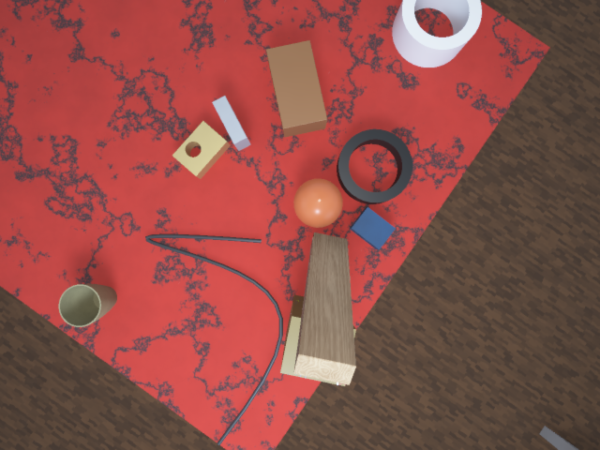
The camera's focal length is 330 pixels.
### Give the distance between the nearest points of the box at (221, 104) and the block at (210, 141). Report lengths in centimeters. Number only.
0.7

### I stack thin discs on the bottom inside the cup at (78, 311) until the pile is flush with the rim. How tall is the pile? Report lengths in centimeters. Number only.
5.4

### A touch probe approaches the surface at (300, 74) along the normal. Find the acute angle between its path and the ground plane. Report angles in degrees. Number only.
90

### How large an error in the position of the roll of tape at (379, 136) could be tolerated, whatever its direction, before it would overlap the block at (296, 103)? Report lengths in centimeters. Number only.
4.0

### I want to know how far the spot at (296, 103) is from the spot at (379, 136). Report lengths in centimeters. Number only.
12.5

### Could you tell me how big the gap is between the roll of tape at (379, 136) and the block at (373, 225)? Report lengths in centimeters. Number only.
0.7

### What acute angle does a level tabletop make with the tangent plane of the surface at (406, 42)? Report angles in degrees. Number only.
90

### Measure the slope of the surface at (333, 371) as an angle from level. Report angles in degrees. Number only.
29

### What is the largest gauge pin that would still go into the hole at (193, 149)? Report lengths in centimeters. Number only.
2.3

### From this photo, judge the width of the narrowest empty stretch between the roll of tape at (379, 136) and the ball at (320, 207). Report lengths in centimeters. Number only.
1.3

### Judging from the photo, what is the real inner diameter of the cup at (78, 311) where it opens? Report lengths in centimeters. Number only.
5.1

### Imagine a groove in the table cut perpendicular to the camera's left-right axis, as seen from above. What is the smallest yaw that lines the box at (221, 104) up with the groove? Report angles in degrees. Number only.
28

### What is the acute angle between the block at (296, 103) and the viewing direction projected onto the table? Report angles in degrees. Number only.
13

